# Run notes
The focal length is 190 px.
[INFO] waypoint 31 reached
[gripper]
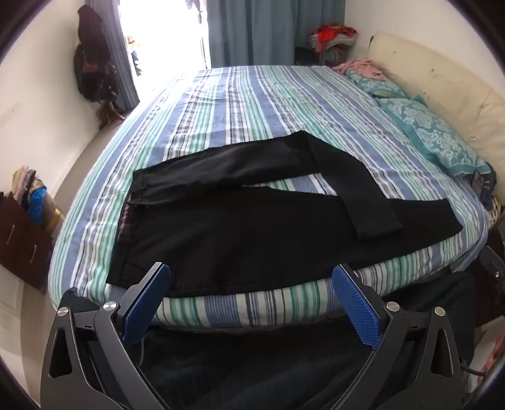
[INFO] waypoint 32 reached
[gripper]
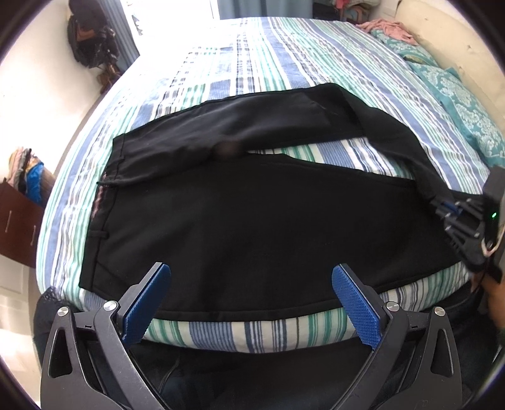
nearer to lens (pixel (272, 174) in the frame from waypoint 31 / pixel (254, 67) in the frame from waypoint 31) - pixel (272, 174) in the frame from waypoint 31
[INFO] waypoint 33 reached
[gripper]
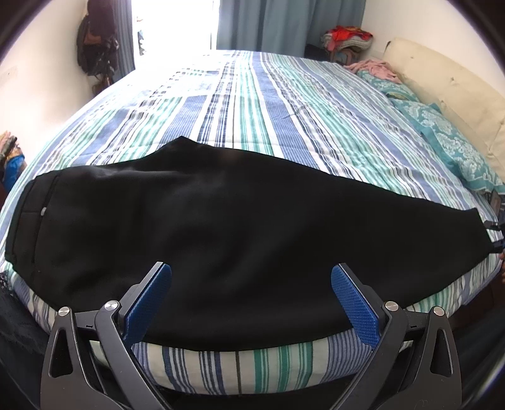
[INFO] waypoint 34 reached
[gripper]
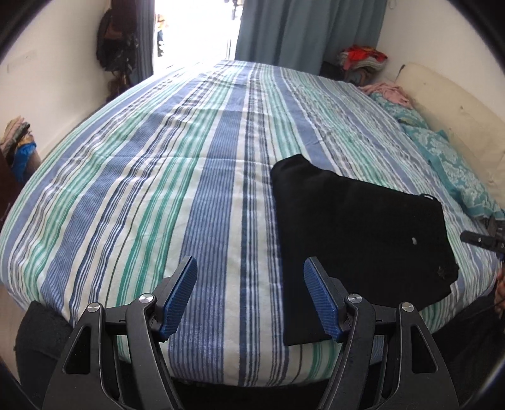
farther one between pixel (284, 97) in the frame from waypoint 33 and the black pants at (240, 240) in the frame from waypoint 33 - pixel (284, 97) in the frame from waypoint 33
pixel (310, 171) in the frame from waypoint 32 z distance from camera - 266 mm
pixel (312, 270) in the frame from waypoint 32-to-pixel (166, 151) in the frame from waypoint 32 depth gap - 70 mm
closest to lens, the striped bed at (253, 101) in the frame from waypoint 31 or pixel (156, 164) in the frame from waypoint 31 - pixel (156, 164) in the frame from waypoint 31
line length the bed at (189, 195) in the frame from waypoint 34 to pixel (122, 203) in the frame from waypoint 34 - 103 mm
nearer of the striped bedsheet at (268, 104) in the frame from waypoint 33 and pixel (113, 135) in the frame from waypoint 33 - pixel (113, 135) in the frame from waypoint 33
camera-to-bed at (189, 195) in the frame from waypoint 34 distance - 264 mm
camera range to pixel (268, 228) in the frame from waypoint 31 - 359 mm
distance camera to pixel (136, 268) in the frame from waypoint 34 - 180 mm
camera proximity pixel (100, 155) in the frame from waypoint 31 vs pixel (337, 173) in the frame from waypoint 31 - pixel (337, 173) in the frame from waypoint 31
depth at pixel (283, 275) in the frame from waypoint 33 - 160 mm
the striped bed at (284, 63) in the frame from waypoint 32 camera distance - 477 mm
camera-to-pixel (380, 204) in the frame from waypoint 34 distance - 238 mm
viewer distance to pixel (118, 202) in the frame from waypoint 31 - 439 mm
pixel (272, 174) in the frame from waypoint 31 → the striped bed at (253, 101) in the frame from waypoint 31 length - 539 mm
